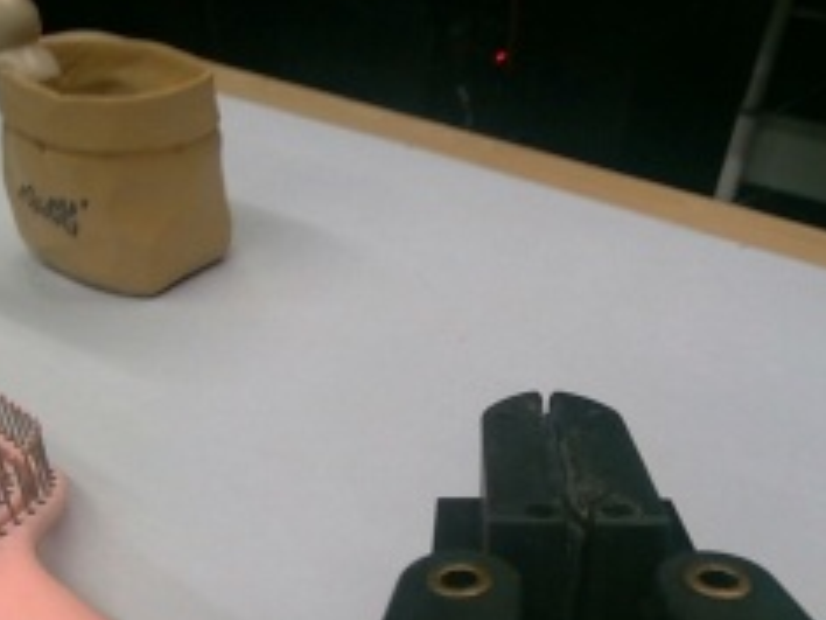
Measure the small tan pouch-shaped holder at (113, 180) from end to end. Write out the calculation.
Actual size ≈ 10.2 cm
Endpoints: (103, 37), (125, 292)
Size in pixels = √((125 - 103)² + (292 - 37)²) = 256 px
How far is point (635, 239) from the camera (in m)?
0.38
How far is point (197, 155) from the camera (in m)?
0.28
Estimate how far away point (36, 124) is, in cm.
25.8
